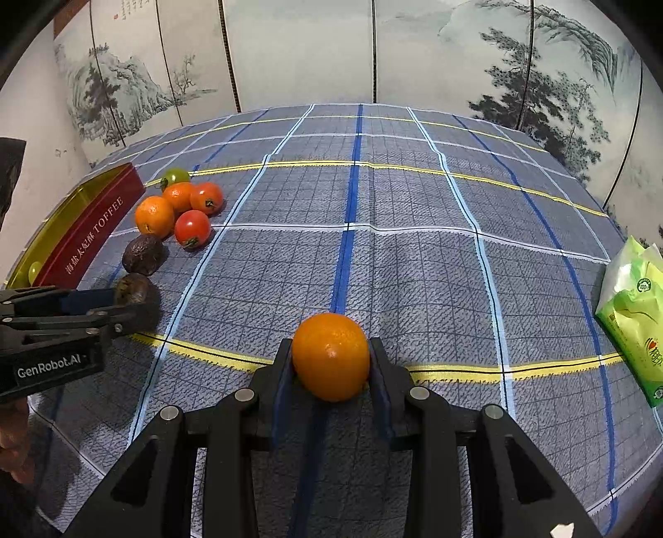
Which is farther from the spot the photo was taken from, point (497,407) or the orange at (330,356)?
The orange at (330,356).
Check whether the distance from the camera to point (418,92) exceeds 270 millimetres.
Yes.
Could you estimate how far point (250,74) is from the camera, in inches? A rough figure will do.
25 inches.
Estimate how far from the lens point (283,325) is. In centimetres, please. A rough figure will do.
14 centimetres.
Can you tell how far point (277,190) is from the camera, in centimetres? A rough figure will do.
23 centimetres.
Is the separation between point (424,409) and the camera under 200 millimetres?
Yes.
